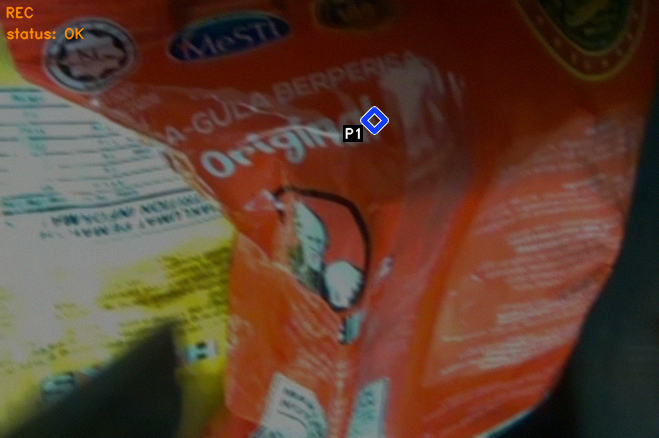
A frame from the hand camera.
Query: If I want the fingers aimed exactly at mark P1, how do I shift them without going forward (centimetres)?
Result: Depth aside, aligning with mark P1 needs a move of 0.4cm left and 3.8cm up.
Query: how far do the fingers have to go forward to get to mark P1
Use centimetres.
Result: In the gripper's forward direction, the gap from the tips to mark P1 measures 0.6cm.
